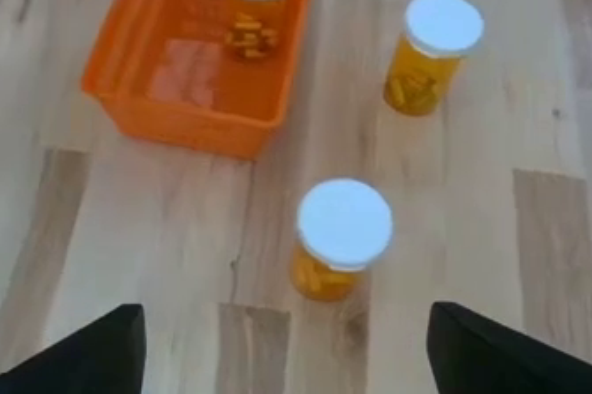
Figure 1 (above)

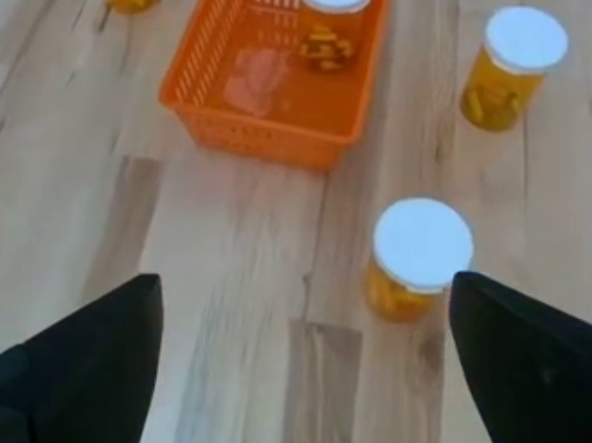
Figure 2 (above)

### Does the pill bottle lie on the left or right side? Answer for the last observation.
right

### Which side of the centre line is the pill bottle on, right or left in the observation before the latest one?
right

